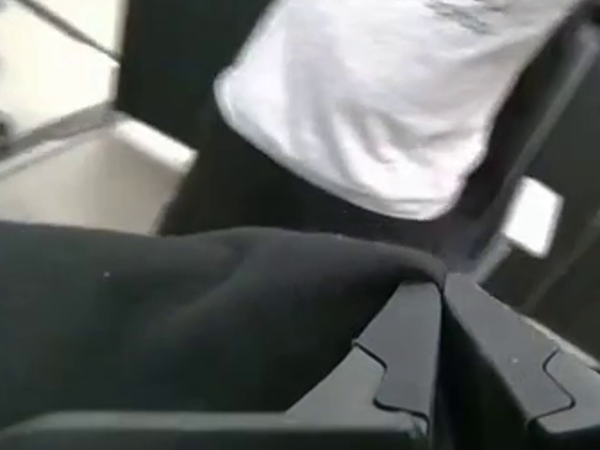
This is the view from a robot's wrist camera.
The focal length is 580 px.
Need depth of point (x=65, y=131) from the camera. Roughly 2473 millimeters.
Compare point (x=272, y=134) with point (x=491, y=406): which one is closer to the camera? Point (x=491, y=406).
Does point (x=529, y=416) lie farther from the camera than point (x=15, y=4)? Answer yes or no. No.
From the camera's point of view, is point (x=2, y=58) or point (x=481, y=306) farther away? Point (x=2, y=58).
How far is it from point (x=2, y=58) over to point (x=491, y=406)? Roughly 2902 millimeters.
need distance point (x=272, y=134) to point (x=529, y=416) Roughly 657 millimeters.
